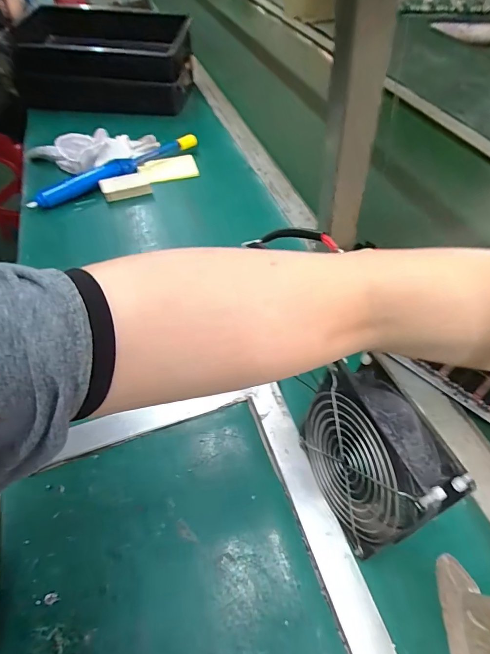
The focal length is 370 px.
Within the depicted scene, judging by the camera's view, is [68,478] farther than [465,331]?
Yes

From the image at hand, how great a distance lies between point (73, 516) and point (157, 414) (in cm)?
11.0

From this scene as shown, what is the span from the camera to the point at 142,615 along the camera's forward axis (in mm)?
274

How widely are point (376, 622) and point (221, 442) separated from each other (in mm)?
194

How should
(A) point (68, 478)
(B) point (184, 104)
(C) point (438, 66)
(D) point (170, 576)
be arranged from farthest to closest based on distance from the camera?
(C) point (438, 66), (B) point (184, 104), (A) point (68, 478), (D) point (170, 576)

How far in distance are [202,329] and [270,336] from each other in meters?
0.034

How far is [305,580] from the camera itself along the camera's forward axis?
27.6 cm

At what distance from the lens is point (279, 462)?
1.108 feet

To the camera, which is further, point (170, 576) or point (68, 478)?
point (68, 478)

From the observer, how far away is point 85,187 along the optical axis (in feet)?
2.207

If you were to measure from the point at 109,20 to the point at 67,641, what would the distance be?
3.762 ft

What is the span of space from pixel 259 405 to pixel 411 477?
0.191 m

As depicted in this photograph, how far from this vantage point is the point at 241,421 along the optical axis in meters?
0.370

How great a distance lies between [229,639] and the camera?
0.258 metres

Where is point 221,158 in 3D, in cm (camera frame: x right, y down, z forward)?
(-4.1, -33.5, 77.9)

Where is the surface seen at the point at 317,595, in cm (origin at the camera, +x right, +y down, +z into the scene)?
(5.7, 21.1, 26.8)

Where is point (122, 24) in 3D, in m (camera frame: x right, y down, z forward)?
(-0.272, -0.688, 0.937)

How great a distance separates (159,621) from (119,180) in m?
0.647

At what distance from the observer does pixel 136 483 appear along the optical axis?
1.122 feet

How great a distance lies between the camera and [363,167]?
416 millimetres

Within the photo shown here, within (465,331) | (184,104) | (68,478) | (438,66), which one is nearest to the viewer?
(465,331)

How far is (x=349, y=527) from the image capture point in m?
0.273
